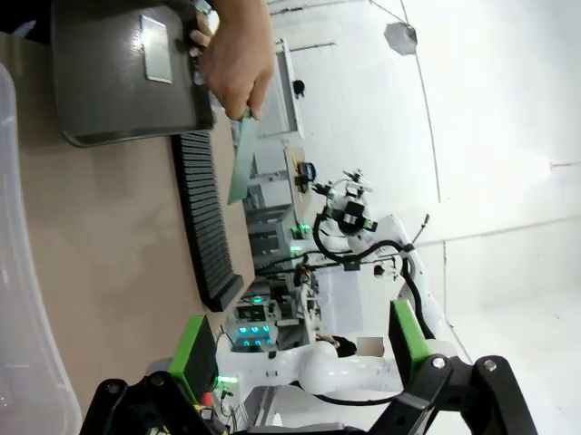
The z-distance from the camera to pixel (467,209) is 408.4 cm.
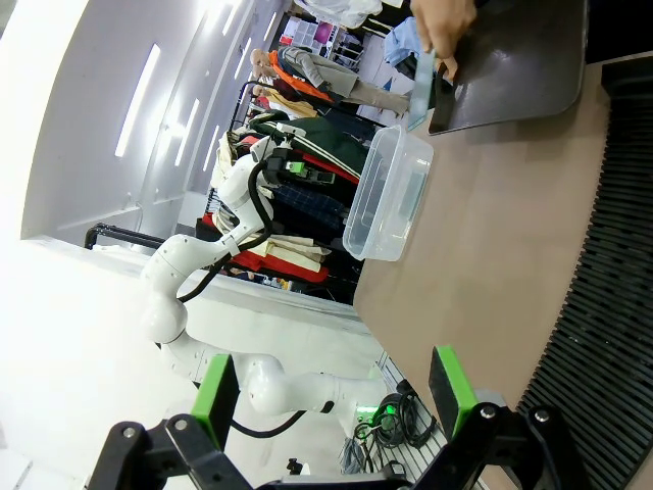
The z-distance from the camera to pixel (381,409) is 92.3 cm.
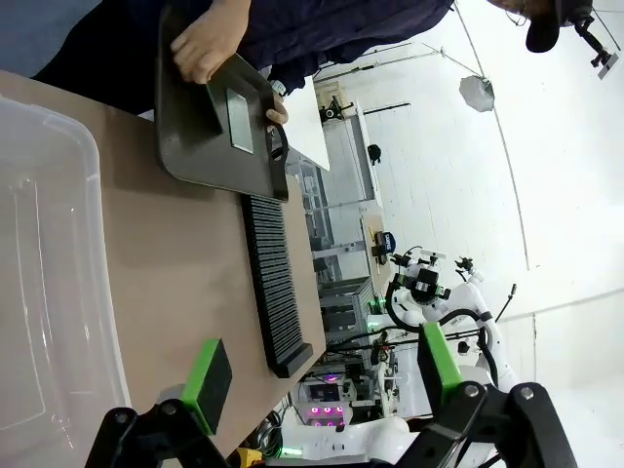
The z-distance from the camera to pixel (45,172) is 30.2 cm.
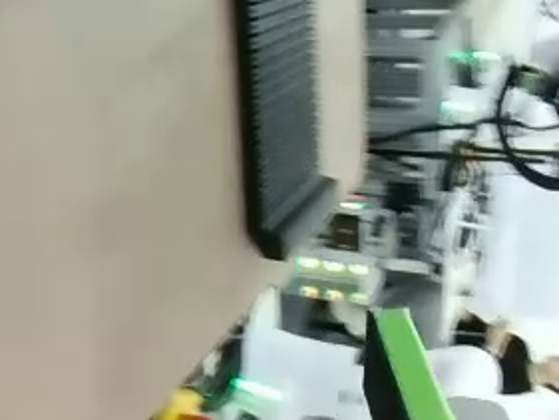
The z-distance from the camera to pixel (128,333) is 58.0 cm.
